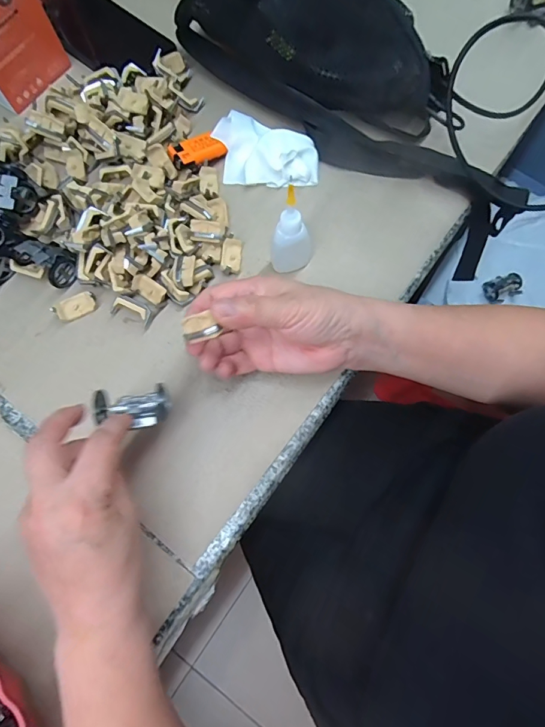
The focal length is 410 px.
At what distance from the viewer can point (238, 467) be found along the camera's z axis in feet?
1.05

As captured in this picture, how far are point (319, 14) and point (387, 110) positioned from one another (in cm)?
10.0

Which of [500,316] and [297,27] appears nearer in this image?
[500,316]

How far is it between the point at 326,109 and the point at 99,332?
0.31 m

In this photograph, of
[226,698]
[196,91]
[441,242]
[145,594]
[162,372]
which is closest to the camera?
[145,594]

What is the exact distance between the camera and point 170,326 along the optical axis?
14.11 inches

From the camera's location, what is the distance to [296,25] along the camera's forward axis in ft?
1.20

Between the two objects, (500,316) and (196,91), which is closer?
(500,316)

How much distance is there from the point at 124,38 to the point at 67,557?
77.3cm

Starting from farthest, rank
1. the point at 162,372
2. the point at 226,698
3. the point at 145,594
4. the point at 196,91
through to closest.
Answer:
the point at 226,698 > the point at 196,91 > the point at 162,372 > the point at 145,594

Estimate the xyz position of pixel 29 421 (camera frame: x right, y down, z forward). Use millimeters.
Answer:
(-200, 48, 335)

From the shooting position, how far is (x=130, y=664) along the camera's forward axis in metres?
0.22

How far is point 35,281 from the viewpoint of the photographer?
14.48 inches

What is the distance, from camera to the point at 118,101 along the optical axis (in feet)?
1.28

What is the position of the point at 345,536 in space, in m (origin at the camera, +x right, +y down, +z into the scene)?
(0.075, 0.178, 0.419)

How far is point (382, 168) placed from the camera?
39.9 centimetres

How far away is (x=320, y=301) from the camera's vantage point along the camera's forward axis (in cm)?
27.8

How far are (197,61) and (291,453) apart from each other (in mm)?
414

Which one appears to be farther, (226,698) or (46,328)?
(226,698)

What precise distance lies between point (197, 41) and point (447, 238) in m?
0.32

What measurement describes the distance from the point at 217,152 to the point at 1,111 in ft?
0.80

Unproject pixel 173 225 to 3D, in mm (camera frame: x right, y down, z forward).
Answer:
(-89, -124, 366)

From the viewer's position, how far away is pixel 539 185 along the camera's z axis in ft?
2.31
